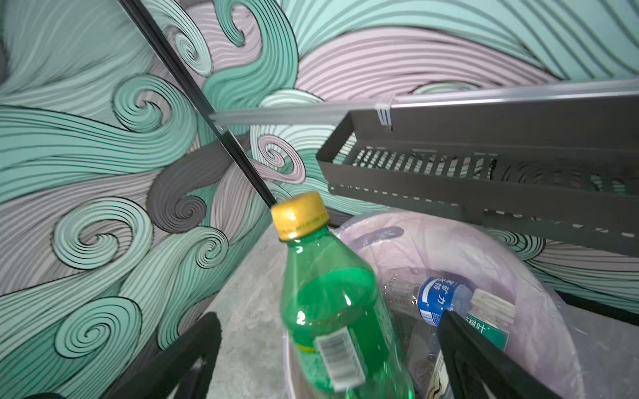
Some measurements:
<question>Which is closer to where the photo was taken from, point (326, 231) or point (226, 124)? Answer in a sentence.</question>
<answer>Looking at point (326, 231) and point (226, 124), the camera sits closer to point (326, 231).</answer>
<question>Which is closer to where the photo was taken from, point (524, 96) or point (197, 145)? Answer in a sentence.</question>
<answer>Looking at point (524, 96) and point (197, 145), the camera sits closer to point (524, 96).</answer>
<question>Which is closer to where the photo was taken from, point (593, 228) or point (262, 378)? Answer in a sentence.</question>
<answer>Looking at point (593, 228) and point (262, 378), the camera sits closer to point (593, 228).</answer>
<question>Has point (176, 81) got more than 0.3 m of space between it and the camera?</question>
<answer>yes</answer>
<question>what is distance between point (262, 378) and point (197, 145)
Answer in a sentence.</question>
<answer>Measured in 3D, the distance from point (262, 378) to point (197, 145) is 0.600 m.</answer>
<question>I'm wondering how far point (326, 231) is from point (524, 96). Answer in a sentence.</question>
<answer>The direct distance between point (524, 96) and point (326, 231) works out to 0.270 m.</answer>
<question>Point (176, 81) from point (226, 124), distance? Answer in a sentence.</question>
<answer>Measured point to point, point (176, 81) and point (226, 124) are 0.152 m apart.</answer>
